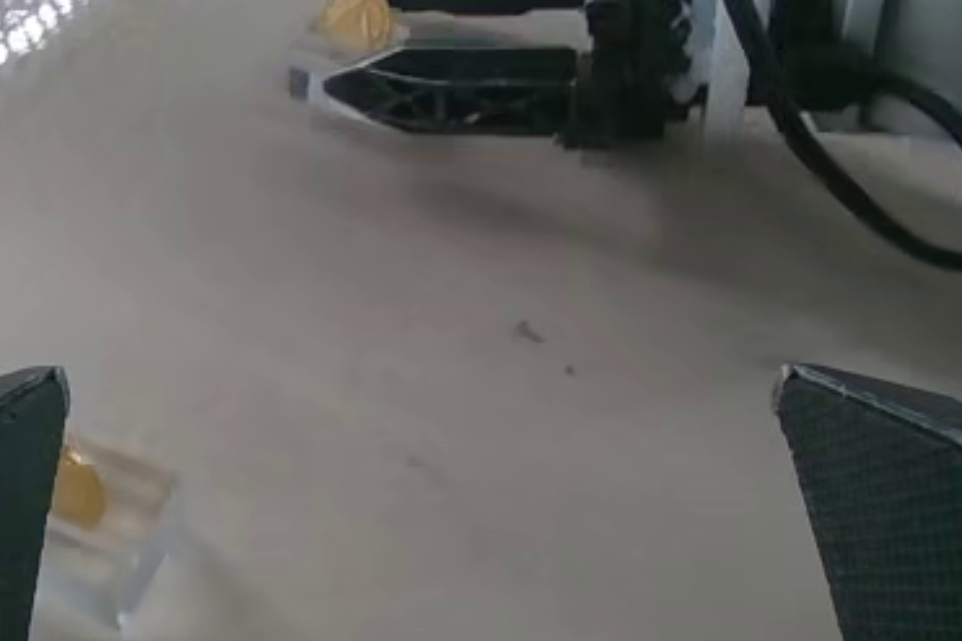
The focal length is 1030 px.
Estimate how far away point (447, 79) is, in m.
0.289
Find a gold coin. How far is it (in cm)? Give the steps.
Location: (356, 16)
Edges: (320, 15), (392, 15)
Span in pixels = 392 − 320 = 72 px
Actual span ≈ 2.4 cm
Distance from the camera = focal length × actual span / span in pixels = 1030 × 2.4 / 72 = 34.3 cm
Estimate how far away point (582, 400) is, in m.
0.236
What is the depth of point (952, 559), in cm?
7.4
